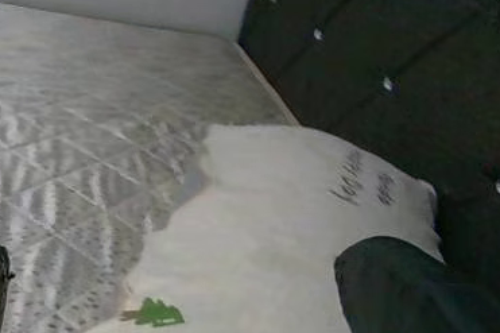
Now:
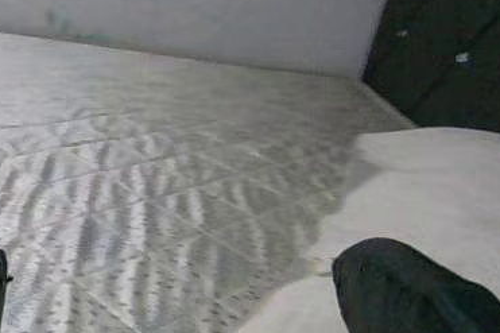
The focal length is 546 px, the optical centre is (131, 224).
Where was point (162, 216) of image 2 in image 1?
[15, 217]
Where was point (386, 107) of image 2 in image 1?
[255, 73]
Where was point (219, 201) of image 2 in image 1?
[74, 195]
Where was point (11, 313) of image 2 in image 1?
out of view
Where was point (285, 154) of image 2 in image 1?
[149, 133]
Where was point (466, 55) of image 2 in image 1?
[321, 33]
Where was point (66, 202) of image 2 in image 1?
out of view
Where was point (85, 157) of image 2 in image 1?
out of view
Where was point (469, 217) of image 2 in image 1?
[260, 251]
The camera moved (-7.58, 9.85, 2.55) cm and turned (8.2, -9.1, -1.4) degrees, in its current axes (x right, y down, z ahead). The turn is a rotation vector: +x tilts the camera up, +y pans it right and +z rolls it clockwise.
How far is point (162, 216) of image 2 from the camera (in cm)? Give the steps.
Match in image 1: (15, 217)
Lens distortion: small
Without the rotation = (15, 217) rotated by (-8.2, 9.1, 1.4) degrees = (102, 293)
Shift in y = 293 − 216 = 77 px
Pixels from centre = 293 − 224 = 69 px
Depth = (focal length × move down − pixels from centre × move ahead) ÷ shift = (546 × 9.85 − 69 × 2.55) ÷ 77 = (5378.1 − 175.95) ÷ 77 = 5202.15 ÷ 77 = 67.6 cm
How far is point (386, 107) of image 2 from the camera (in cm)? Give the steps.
Match in image 1: (255, 73)
Lens distortion: small
Without the rotation = (255, 73) rotated by (-8.2, 9.1, 1.4) degrees = (348, 153)
Shift in y = 153 − 107 = 46 px
Pixels from centre = 153 − 224 = -71 px
Depth = (focal length × move down − pixels from centre × move ahead) ÷ shift = (546 × 9.85 − (-71) × 2.55) ÷ 46 = (5378.1 − (-181.05)) ÷ 46 = 5559.15 ÷ 46 = 120.9 cm
